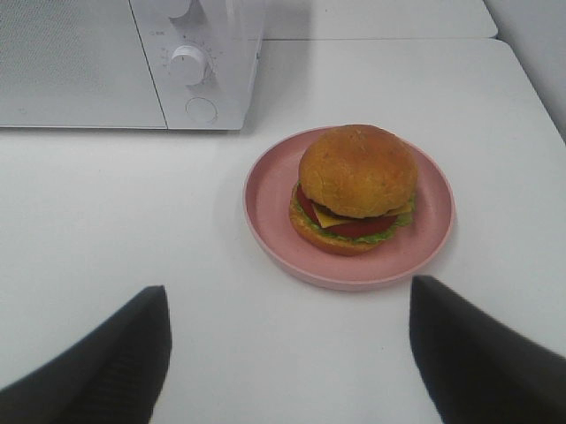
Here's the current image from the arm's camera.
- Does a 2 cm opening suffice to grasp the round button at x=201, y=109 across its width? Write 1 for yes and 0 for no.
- 0
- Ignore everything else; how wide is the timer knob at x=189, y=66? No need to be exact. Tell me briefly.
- The width of the timer knob at x=189, y=66 is 4 cm.
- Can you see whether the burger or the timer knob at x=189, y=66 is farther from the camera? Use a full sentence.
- Seen from the camera, of the burger and the timer knob at x=189, y=66 the further one is the timer knob.
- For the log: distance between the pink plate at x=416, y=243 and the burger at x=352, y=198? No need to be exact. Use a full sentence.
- The 3D distance between the pink plate at x=416, y=243 and the burger at x=352, y=198 comes to 10 cm.
